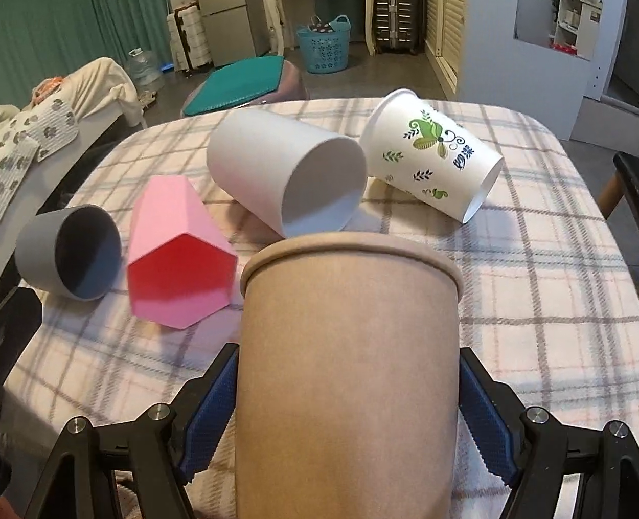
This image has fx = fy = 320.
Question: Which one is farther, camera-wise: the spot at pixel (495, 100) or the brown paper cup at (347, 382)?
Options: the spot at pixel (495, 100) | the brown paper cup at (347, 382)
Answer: the spot at pixel (495, 100)

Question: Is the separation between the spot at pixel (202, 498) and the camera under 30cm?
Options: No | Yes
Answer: Yes

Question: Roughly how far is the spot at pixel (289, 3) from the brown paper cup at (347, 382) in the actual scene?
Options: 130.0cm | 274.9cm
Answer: 274.9cm

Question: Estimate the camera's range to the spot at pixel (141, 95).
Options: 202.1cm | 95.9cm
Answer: 202.1cm

